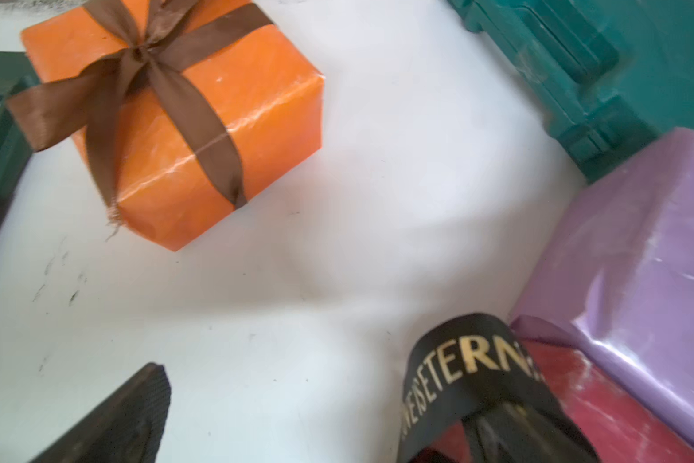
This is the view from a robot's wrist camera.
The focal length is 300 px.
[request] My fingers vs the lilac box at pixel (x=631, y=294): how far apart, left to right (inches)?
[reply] It's 5.8 inches to the right.
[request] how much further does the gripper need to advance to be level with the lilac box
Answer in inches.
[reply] Roughly 1.7 inches.
